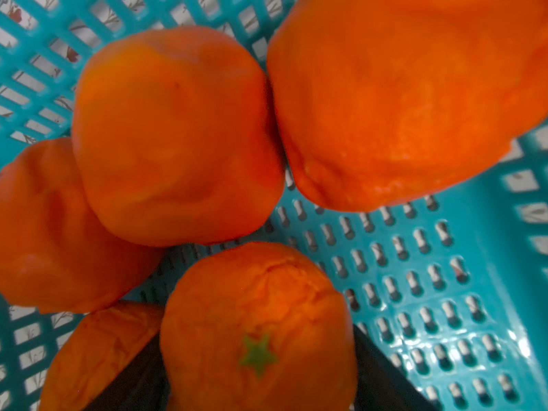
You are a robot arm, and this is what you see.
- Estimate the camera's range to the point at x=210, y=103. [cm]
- 5.7cm.
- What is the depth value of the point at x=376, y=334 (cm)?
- 11.0cm.
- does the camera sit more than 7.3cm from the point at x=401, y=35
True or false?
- False.
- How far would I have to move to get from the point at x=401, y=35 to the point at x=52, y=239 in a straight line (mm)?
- 107mm.
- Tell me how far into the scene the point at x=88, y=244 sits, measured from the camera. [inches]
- 3.0in.
